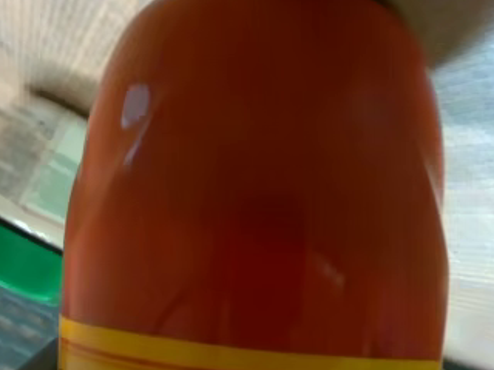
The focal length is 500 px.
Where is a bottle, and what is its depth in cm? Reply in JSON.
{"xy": [257, 255], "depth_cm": 6.1}
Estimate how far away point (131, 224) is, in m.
0.066
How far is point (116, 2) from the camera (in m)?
0.126
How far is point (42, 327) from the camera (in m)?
0.564
